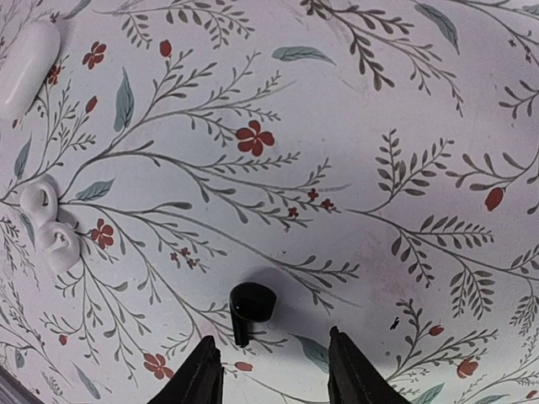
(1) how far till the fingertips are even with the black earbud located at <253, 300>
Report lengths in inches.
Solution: 0.7
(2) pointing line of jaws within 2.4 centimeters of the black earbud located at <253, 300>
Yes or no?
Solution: yes
